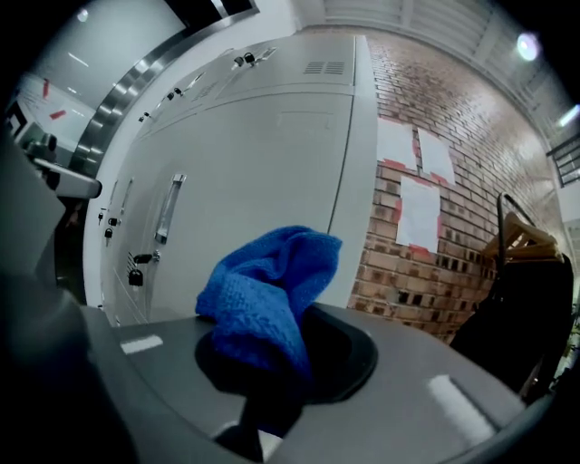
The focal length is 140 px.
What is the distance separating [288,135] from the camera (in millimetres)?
132

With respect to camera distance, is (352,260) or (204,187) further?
(204,187)

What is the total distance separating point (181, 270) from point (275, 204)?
0.142 m

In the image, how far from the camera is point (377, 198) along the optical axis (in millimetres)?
504

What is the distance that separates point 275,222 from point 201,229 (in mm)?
89

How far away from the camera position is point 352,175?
0.110 metres

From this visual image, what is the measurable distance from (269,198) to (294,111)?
0.121 metres

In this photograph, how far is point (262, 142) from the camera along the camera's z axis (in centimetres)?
13.8

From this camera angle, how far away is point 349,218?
0.106m

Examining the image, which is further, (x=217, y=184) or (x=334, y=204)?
(x=217, y=184)

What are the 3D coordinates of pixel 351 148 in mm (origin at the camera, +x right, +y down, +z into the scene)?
(58, -80, 114)

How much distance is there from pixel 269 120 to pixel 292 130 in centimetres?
4.0

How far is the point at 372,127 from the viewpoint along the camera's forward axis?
4.42 inches

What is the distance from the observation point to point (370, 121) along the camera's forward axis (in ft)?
0.373

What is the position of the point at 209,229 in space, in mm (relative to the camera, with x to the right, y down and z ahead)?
(-88, -2, 136)

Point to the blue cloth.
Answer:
(267, 295)

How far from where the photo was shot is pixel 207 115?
0.181 meters

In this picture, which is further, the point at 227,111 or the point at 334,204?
the point at 227,111
